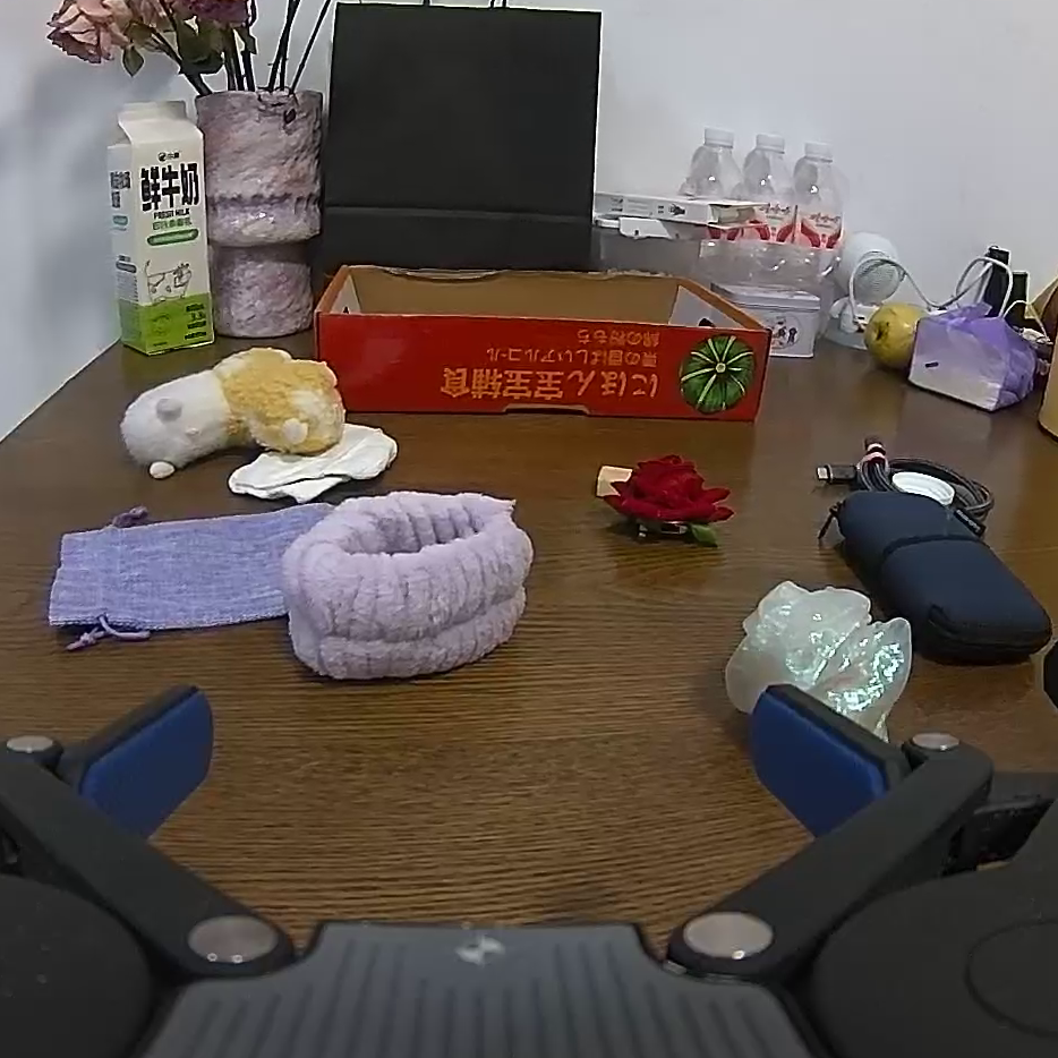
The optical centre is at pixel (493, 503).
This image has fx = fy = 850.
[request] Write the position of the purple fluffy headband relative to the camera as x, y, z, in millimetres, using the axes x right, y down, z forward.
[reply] (-26, 32, 285)
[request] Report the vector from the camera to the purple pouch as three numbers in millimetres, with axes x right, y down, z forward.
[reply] (-141, 41, 361)
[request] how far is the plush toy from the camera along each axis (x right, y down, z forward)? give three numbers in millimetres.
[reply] (-153, -44, 487)
